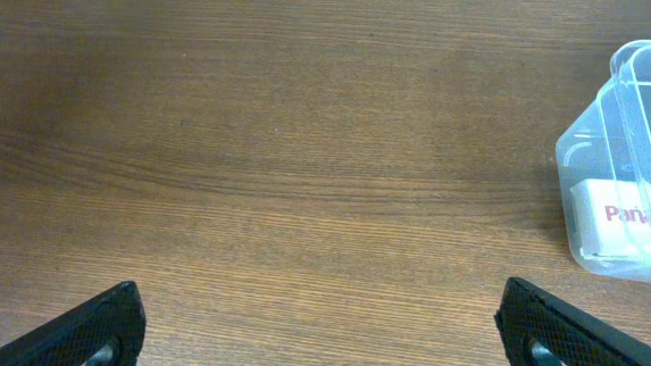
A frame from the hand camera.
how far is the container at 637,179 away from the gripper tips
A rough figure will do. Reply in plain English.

Measured at the fingertips, my distance to the container at 637,179 is 20 cm.

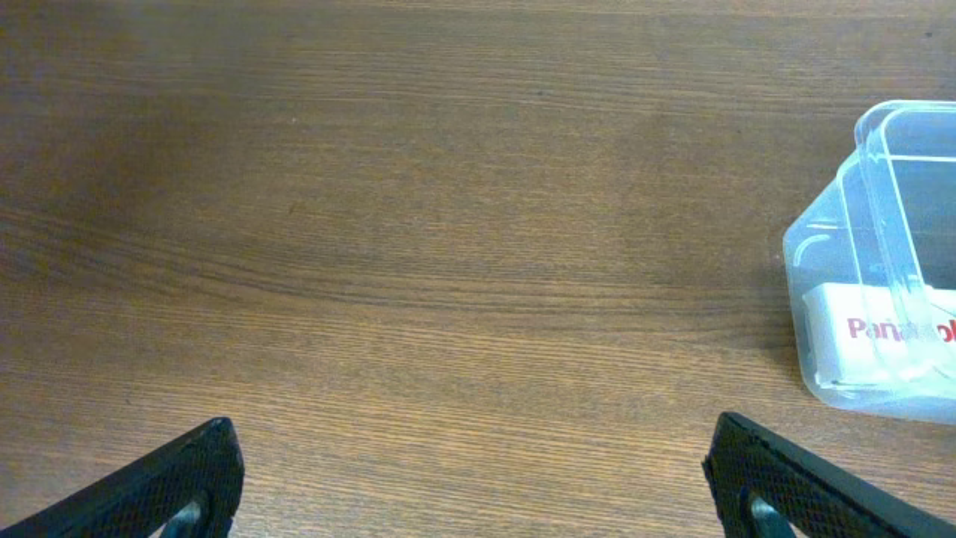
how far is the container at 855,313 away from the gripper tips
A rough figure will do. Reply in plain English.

Measured at the fingertips, my distance to the container at 855,313 is 25 cm.

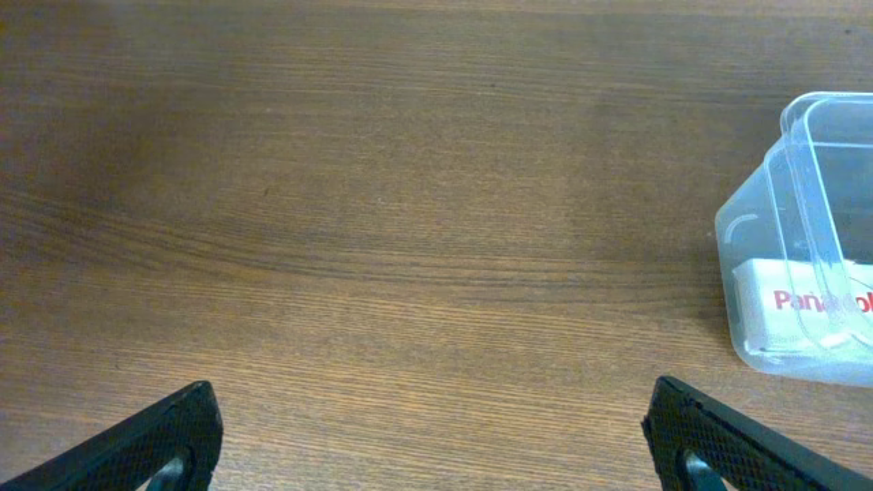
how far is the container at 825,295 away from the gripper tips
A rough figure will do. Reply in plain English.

Measured at the fingertips, my distance to the container at 825,295 is 20 cm.

